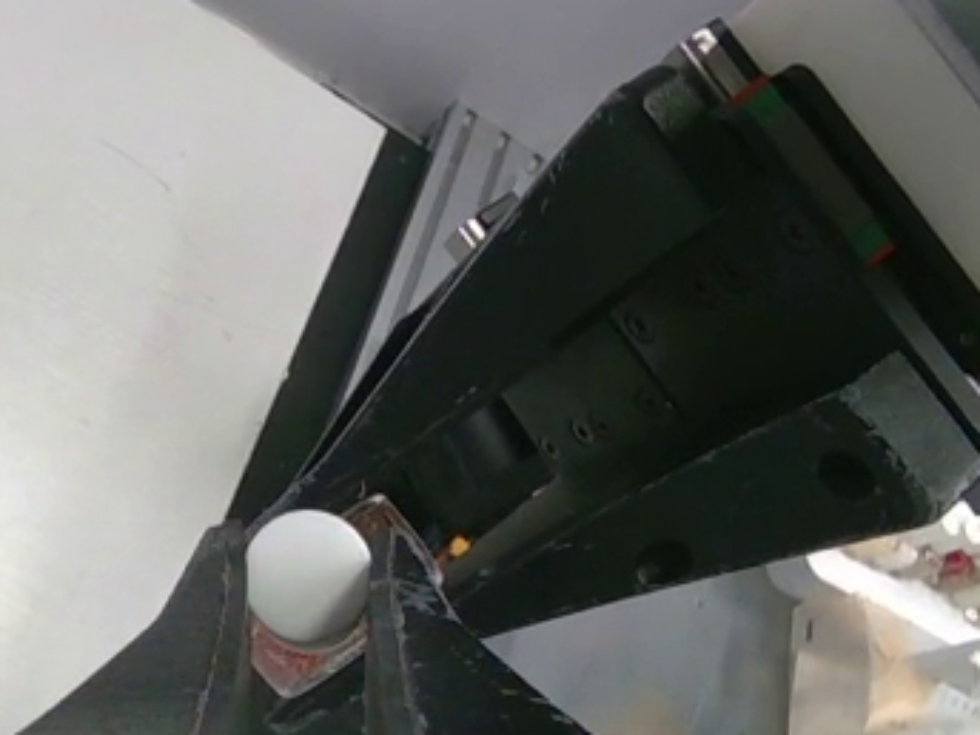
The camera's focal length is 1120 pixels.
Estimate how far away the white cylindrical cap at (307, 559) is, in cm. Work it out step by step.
Actual size ~ 1.7 cm
Edge pixels: (307, 511), (307, 648)
Size in the image = 648 - 511 = 137 px
Depth = focal length * actual size / size in the image = 1120 * 1.7 / 137 = 13.9 cm
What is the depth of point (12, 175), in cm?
61.7
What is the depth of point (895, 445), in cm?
14.5
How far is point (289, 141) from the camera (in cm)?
71.7
